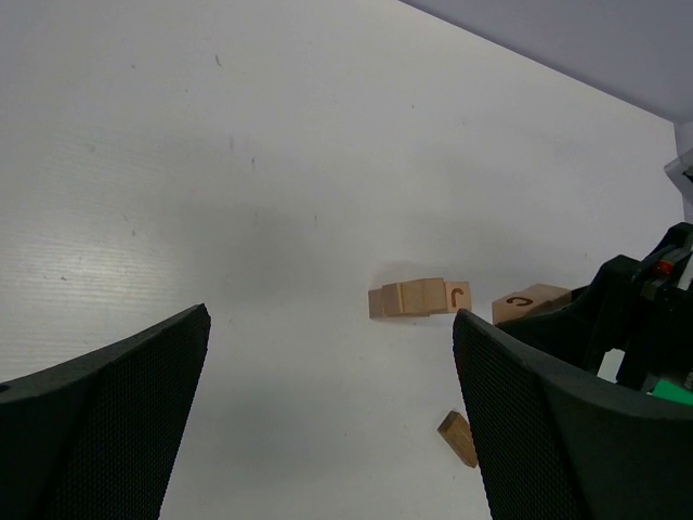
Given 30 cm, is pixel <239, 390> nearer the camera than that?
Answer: no
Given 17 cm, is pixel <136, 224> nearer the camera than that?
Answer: no
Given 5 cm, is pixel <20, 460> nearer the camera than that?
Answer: no
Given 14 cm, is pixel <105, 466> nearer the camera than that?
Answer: yes
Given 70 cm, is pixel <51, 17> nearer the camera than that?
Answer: yes
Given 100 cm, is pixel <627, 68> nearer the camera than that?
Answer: yes
